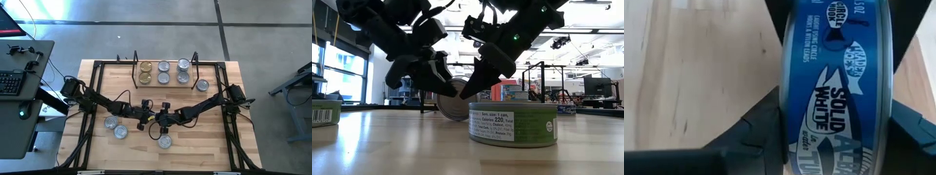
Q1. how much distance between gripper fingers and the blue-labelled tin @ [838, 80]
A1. 34 millimetres, roughly.

